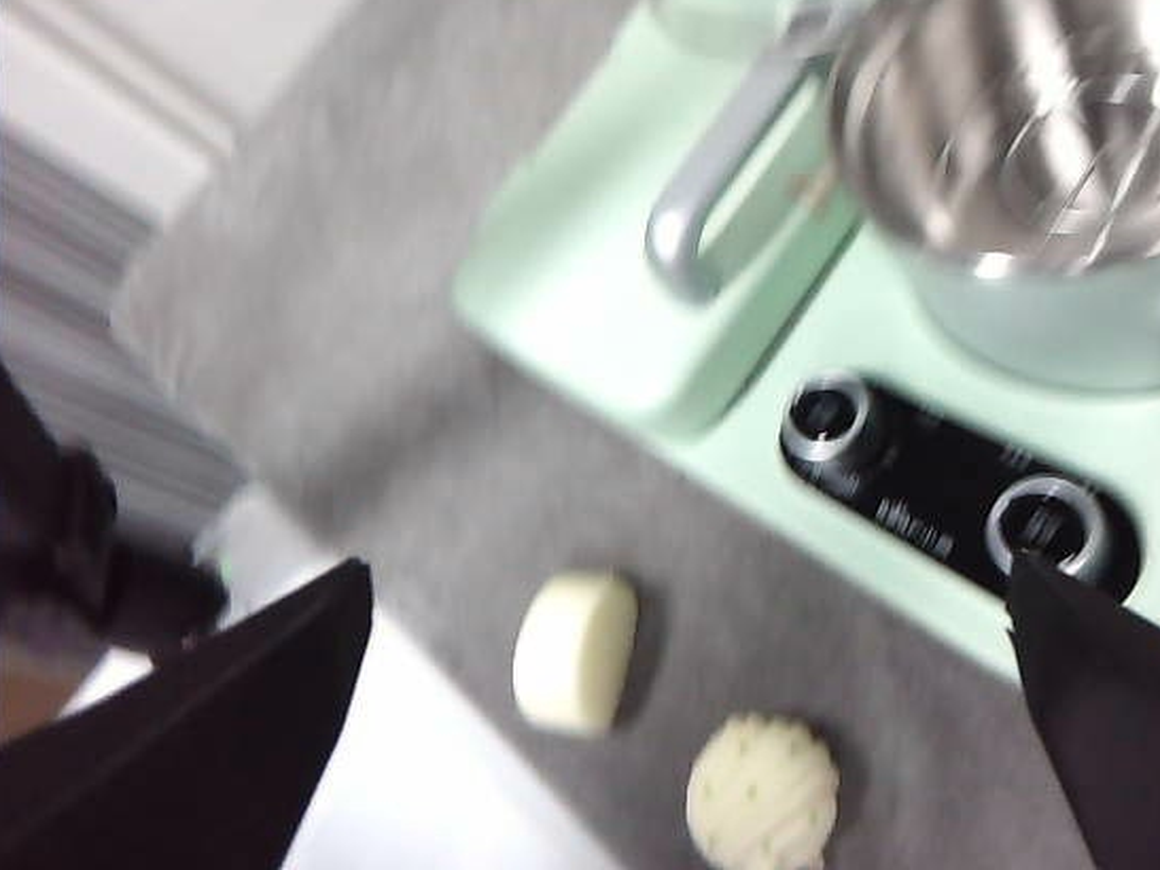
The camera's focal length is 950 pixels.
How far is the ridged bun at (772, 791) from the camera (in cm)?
35.5
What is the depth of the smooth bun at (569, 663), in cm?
38.5
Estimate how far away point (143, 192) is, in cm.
141.0
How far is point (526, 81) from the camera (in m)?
0.66
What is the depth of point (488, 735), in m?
0.43
